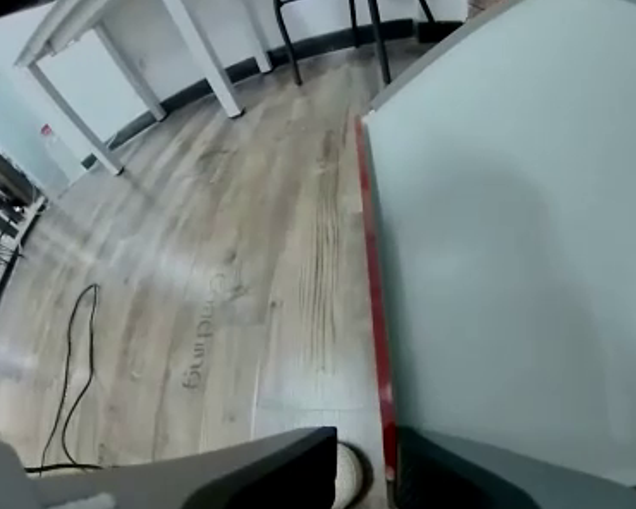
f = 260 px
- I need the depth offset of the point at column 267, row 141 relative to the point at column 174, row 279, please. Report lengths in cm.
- 21.2 cm.
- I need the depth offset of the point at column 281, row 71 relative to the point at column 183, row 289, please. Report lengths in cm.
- 72.0 cm.
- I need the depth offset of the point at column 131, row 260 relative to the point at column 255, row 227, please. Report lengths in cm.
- 12.5 cm.
